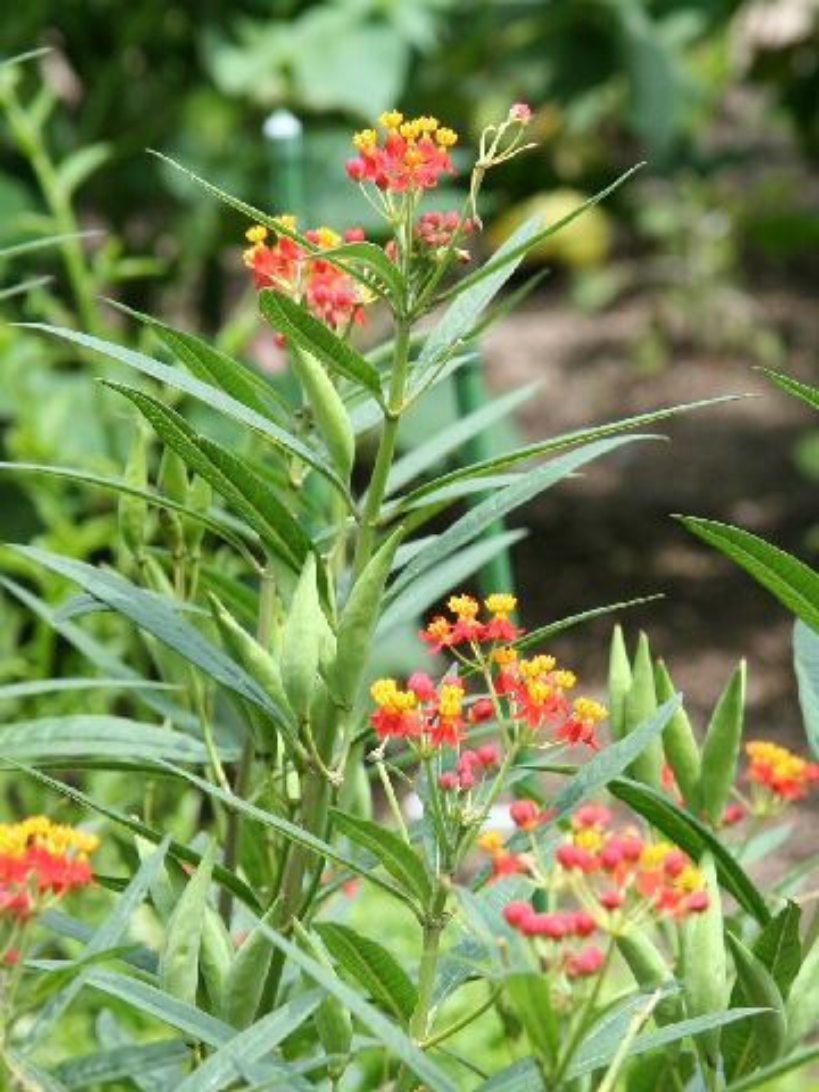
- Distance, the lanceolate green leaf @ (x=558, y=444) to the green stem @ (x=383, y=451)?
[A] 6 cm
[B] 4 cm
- A
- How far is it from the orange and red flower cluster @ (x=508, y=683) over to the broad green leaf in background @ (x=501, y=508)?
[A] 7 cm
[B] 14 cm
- A
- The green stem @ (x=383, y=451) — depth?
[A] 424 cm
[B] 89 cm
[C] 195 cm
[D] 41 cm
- B
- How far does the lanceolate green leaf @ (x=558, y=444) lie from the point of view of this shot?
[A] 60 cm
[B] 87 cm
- B
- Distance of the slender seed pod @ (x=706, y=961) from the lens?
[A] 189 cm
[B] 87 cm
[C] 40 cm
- B
